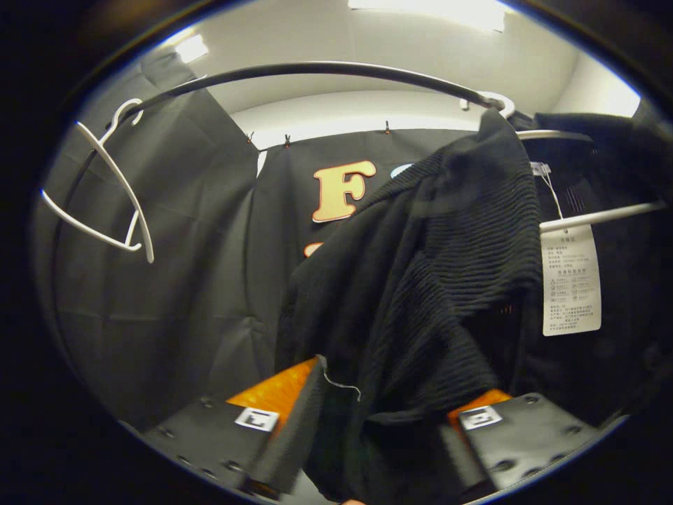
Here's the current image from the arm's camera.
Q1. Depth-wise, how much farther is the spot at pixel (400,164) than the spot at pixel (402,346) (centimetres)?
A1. 78.2 centimetres.

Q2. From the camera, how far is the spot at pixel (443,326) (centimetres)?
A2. 9.6 centimetres.

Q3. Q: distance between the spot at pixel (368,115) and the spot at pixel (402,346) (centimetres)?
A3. 162.6 centimetres.

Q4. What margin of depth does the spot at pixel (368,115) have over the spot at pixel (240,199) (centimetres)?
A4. 30.0 centimetres.

